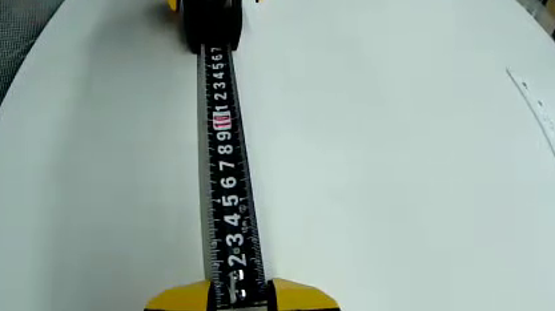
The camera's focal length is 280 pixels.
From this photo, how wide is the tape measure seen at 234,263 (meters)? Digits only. 0.026
